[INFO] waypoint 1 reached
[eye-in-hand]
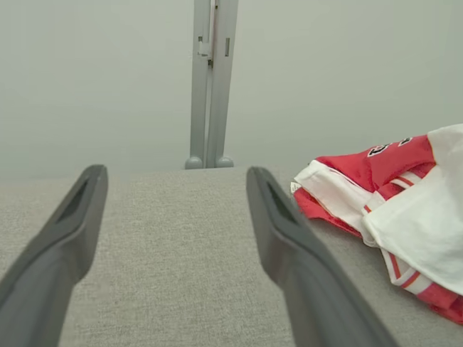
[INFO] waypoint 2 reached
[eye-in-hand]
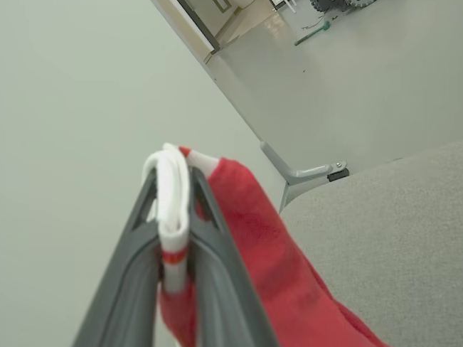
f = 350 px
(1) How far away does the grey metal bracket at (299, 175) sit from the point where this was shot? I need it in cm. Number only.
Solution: 119.5
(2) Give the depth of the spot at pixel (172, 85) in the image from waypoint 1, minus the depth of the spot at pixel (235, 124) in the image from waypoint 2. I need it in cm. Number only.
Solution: -34.6
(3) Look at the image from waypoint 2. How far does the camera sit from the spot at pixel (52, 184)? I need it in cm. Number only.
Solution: 55.7
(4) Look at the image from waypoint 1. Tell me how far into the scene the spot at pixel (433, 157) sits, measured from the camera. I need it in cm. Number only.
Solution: 33.1
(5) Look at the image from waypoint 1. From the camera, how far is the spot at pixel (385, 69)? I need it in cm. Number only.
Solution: 82.1
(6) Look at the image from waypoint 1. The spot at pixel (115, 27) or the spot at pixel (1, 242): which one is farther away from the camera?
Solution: spot at pixel (115, 27)
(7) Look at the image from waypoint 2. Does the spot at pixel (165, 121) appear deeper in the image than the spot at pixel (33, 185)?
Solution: yes
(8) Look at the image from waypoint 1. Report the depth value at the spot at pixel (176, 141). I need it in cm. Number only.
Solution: 76.1
